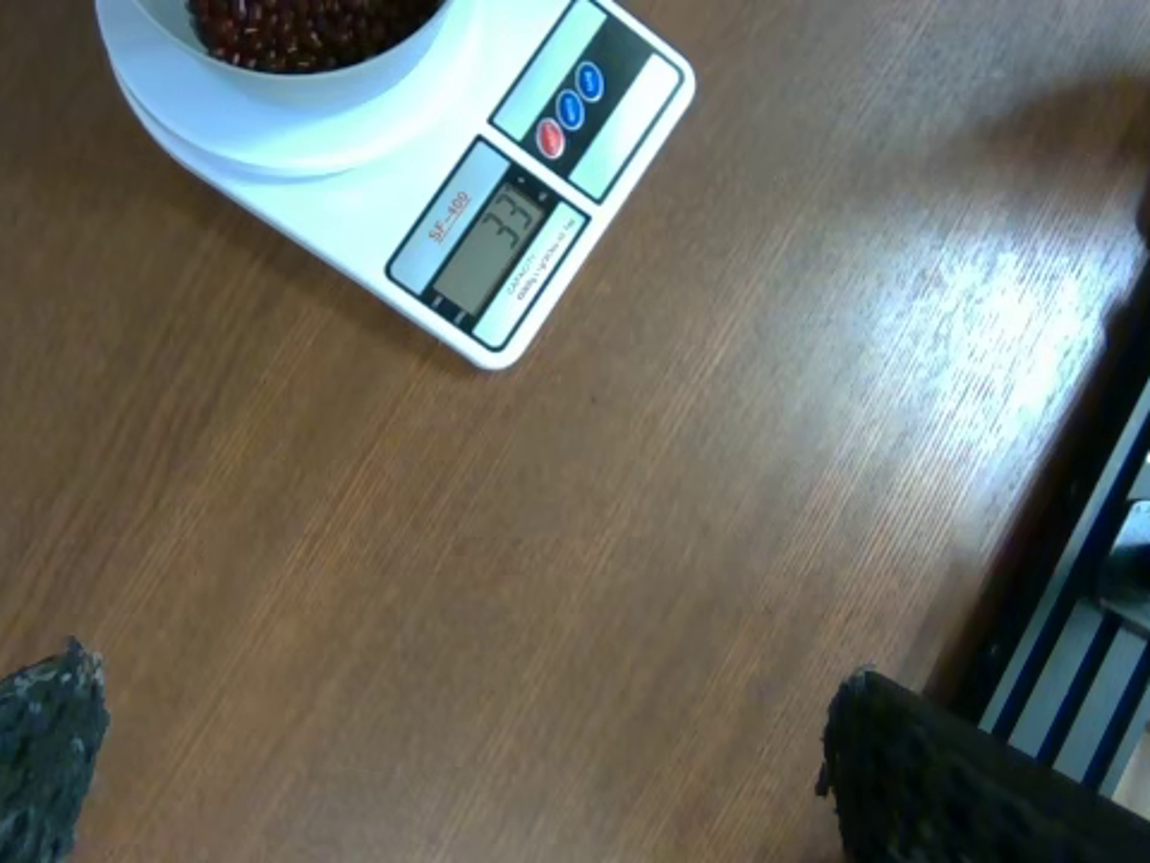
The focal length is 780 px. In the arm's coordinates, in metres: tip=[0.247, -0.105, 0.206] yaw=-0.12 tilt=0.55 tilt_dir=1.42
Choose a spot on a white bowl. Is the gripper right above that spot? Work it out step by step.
White bowl: at (350, 85)
Spot straight below the gripper: (464, 567)
Offset right in the picture: about -0.038 m
Offset up in the picture: about 0.160 m
Picture right, in the arm's axes = (cos(yaw), sin(yaw)) = (cos(-0.12), sin(-0.12)) = (0.993, -0.120)
Picture up, in the arm's axes = (-sin(yaw), cos(yaw)) = (0.120, 0.993)
Move = offset right * picture right + offset up * picture up = -0.038 * (0.993, -0.120) + 0.160 * (0.120, 0.993) = (-0.019, 0.163) m
New position = tip + move = (0.247, -0.105) + (-0.019, 0.163) = (0.228, 0.058) m
Length of the move = sqrt((-0.019)^2 + 0.163^2) = 0.164 m
Lined up (within 0.02 m)? 0.164 >= 0.02, so no
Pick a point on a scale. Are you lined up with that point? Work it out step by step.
Scale: at (454, 183)
Spot straight below the gripper: (464, 567)
Offset right in the picture: about -0.006 m
Offset up in the picture: about 0.150 m
Picture right, in the arm's axes = (cos(yaw), sin(yaw)) = (cos(-0.12), sin(-0.12)) = (0.993, -0.120)
Picture up, in the arm's axes = (-sin(yaw), cos(yaw)) = (0.120, 0.993)
Move = offset right * picture right + offset up * picture up = -0.006 * (0.993, -0.120) + 0.150 * (0.120, 0.993) = (0.012, 0.150) m
New position = tip + move = (0.247, -0.105) + (0.012, 0.150) = (0.259, 0.045) m
Length of the move = sqrt(0.012^2 + 0.150^2) = 0.150 m
Lined up (within 0.02 m)? 0.150 >= 0.02, so no
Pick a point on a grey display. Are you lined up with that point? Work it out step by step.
Grey display: at (494, 240)
Spot straight below the gripper: (464, 567)
Offset right in the picture: about 0.011 m
Offset up in the picture: about 0.129 m
Picture right, in the arm's axes = (cos(yaw), sin(yaw)) = (cos(-0.12), sin(-0.12)) = (0.993, -0.120)
Picture up, in the arm's axes = (-sin(yaw), cos(yaw)) = (0.120, 0.993)
Move = offset right * picture right + offset up * picture up = 0.011 * (0.993, -0.120) + 0.129 * (0.120, 0.993) = (0.026, 0.127) m
New position = tip + move = (0.247, -0.105) + (0.026, 0.127) = (0.273, 0.022) m
Length of the move = sqrt(0.026^2 + 0.127^2) = 0.130 m
Lined up (within 0.02 m)? 0.130 >= 0.02, so no
